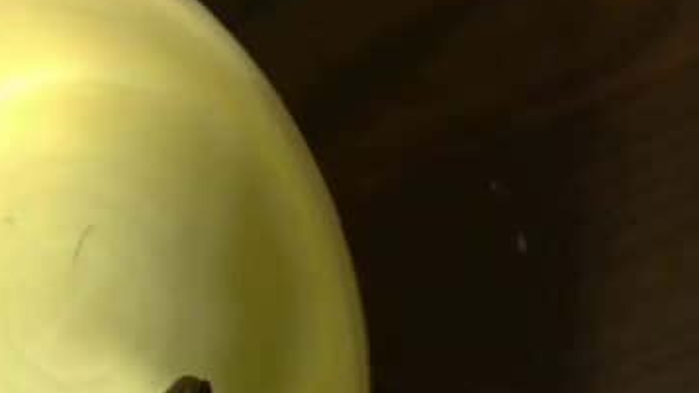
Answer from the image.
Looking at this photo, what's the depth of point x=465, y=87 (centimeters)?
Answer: 11.1 cm
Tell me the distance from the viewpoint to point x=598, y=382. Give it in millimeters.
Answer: 109 mm
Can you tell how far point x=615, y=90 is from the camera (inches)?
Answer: 4.3 in
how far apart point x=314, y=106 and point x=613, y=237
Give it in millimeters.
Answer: 54 mm
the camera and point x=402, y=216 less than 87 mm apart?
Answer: No
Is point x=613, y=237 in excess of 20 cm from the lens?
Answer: No
